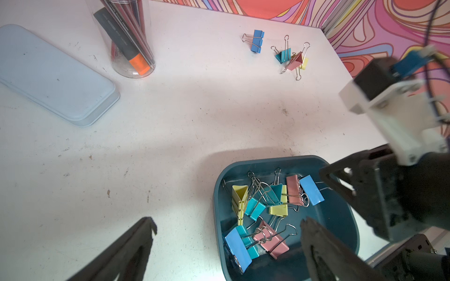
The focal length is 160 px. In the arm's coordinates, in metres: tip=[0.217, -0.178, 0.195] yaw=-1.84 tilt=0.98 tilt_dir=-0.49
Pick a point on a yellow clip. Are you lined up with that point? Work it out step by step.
Yellow clip: at (279, 211)
Going straight down, the gripper lands at: (191, 226)
Offset right in the image ≈ 0.158 m
Offset up in the image ≈ 0.023 m
Image right, in the arm's axes = (cos(yaw), sin(yaw)) = (cos(-1.84), sin(-1.84)) = (-0.266, -0.964)
Image up, in the arm's axes = (-sin(yaw), cos(yaw)) = (0.964, -0.266)
Move = offset right × image right + offset up × image up = 0.158 × (-0.266, -0.964) + 0.023 × (0.964, -0.266) = (-0.020, -0.158) m
Target = tip + move = (0.217, -0.178) + (-0.020, -0.158) = (0.197, -0.336) m
Distance to move = √((-0.020)² + (-0.158)²) = 0.159 m
Lined up (within 0.02 m)? 0.159 ≥ 0.02, so no
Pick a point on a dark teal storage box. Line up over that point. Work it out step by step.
Dark teal storage box: at (331, 212)
Going straight down, the gripper lands at: (191, 226)
Offset right in the image ≈ 0.266 m
Offset up in the image ≈ 0.021 m
Image right, in the arm's axes = (cos(yaw), sin(yaw)) = (cos(-1.84), sin(-1.84)) = (-0.266, -0.964)
Image up, in the arm's axes = (-sin(yaw), cos(yaw)) = (0.964, -0.266)
Move = offset right × image right + offset up × image up = 0.266 × (-0.266, -0.964) + 0.021 × (0.964, -0.266) = (-0.051, -0.262) m
Target = tip + move = (0.217, -0.178) + (-0.051, -0.262) = (0.166, -0.440) m
Distance to move = √((-0.051)² + (-0.262)²) = 0.267 m
Already lined up (within 0.02 m)? 0.267 ≥ 0.02, so no
